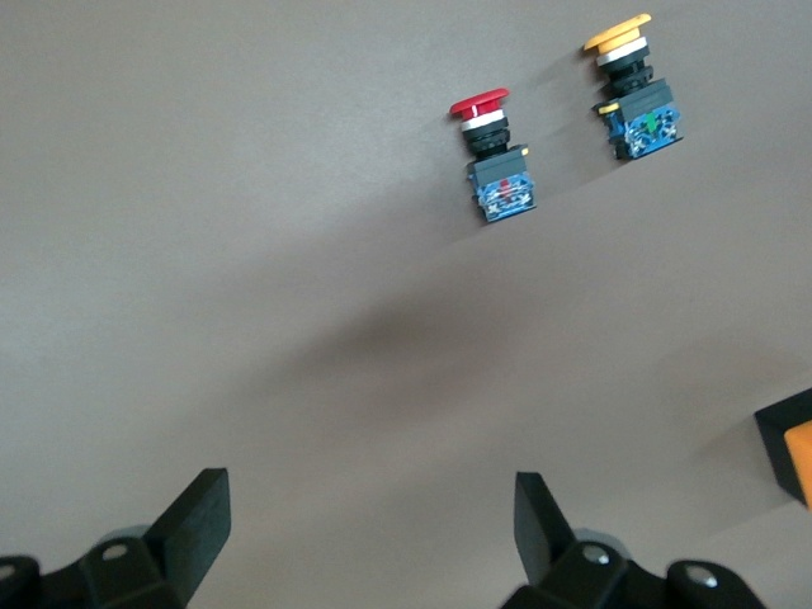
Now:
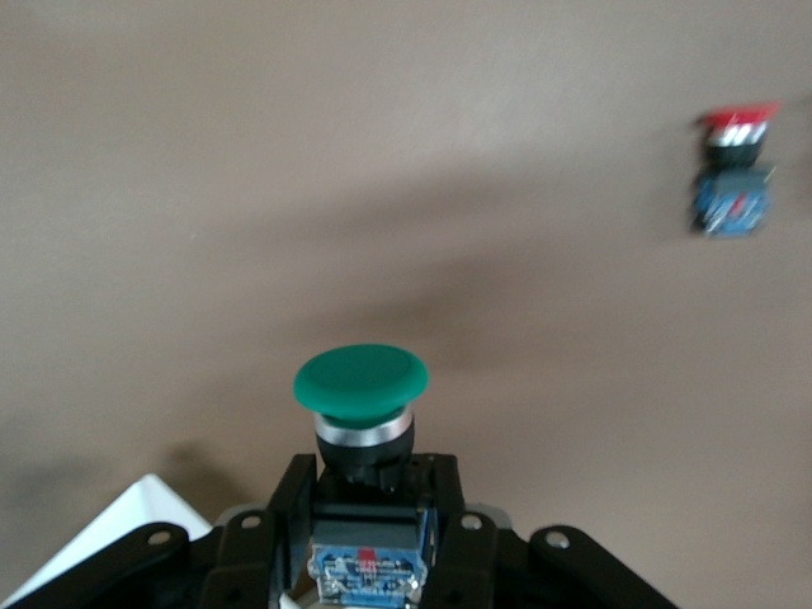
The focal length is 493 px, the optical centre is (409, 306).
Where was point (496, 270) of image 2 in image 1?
[306, 305]
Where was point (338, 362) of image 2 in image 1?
moved
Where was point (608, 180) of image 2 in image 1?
[386, 191]
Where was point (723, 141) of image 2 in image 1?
[472, 132]
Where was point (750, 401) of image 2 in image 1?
[596, 373]
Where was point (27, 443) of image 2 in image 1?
out of view
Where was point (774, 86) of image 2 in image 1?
[510, 69]
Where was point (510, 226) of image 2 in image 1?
[305, 257]
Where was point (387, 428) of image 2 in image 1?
moved
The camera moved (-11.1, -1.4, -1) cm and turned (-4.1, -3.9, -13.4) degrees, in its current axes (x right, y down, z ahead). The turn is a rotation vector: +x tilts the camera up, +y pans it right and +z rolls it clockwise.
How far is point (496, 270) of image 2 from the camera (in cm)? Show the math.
In image 1: (306, 305)
Lens distortion: small
With the camera's turn undone = (306, 305) rotated by (4.1, 3.9, 13.4) degrees = (347, 250)
Disparity in x = 347 - 496 = -149 px
Pixels from centre = 347 - 409 = -62 px
Depth = (focal length × move right - pixels from centre × move ahead) / disparity = (493 × (-11.1) - (-62) × (-1)) / (-149) = (-5472.3 - 62) / (-149) = -5534.3 / (-149) = 37.1 cm
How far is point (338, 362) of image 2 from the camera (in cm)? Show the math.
In image 1: it moved, so can't triangulate
Depth by eye ≈ 15.0 cm
